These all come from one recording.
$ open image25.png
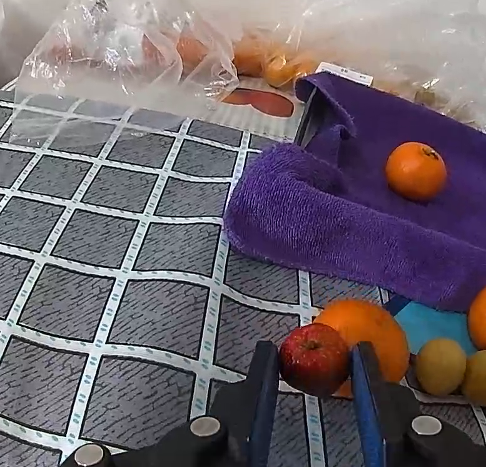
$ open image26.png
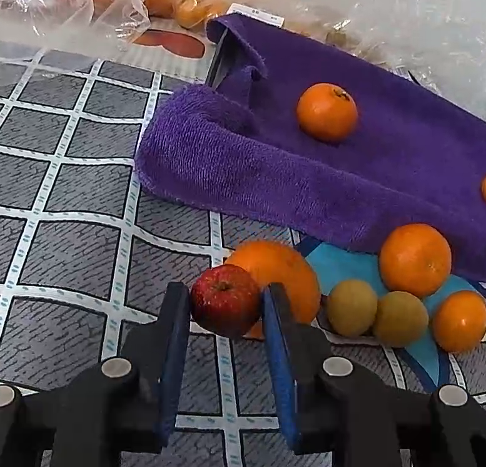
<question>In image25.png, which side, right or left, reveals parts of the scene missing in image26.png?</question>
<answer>Left</answer>
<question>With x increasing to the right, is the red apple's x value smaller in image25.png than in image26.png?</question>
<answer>No</answer>
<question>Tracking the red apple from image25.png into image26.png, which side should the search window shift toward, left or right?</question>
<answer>Left</answer>
